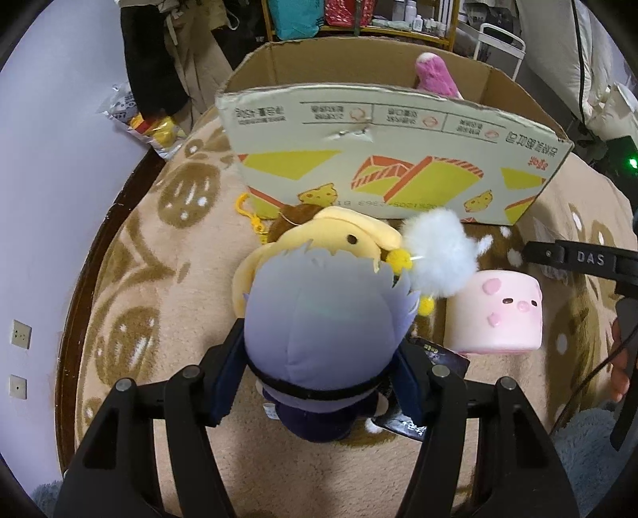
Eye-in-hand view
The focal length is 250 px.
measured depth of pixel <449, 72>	17.1 cm
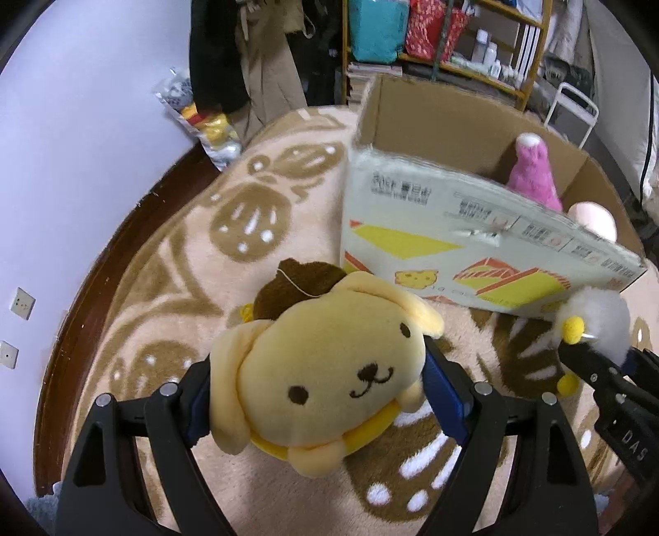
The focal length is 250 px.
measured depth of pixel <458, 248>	12.1 cm
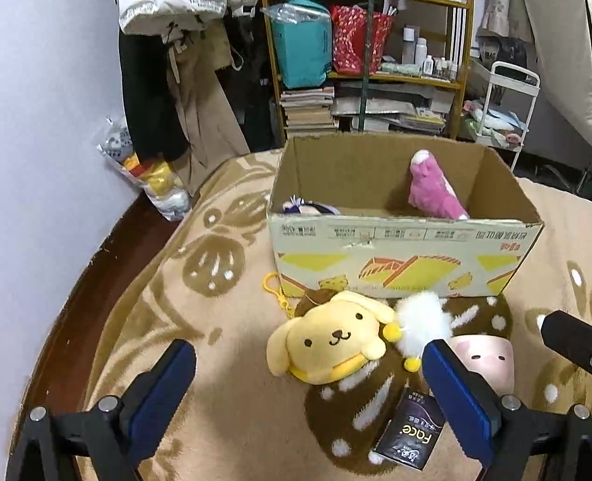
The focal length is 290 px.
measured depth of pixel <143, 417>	6.2 cm
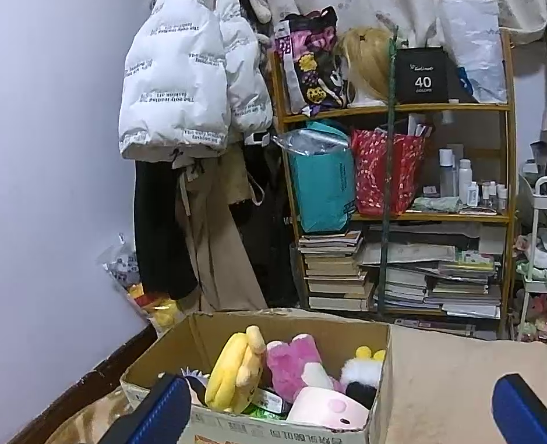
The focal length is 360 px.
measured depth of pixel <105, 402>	45.6 cm
